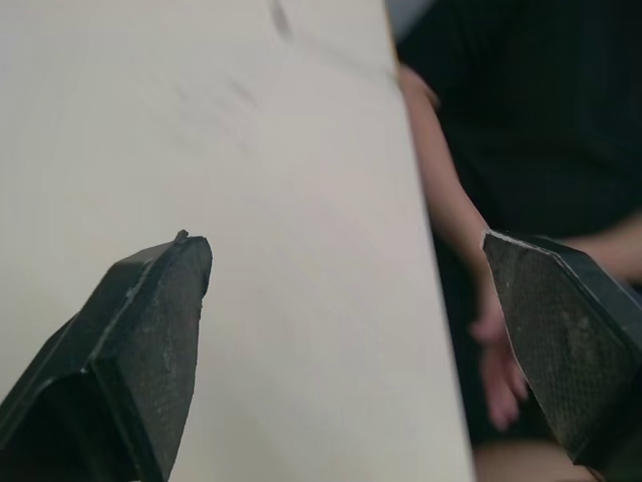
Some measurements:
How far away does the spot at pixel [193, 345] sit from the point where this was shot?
3.4 inches

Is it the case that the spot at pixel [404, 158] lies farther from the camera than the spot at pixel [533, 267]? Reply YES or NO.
YES

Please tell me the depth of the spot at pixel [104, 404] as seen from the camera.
2.2 inches

